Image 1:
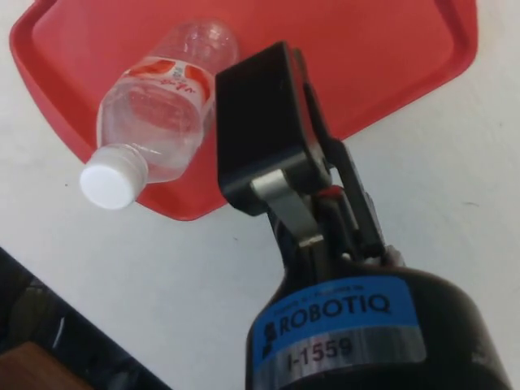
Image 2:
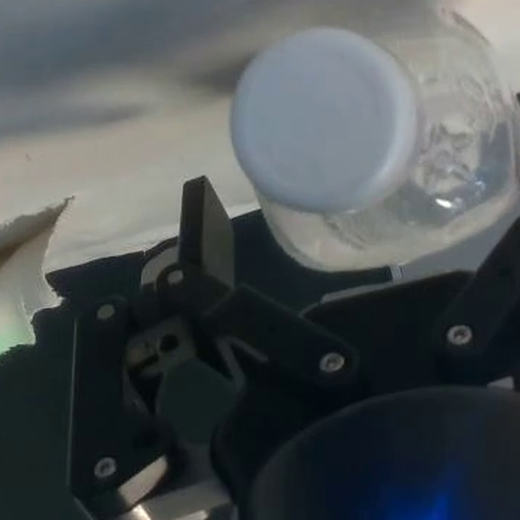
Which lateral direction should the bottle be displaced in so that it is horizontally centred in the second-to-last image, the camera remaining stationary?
right
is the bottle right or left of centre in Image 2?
right
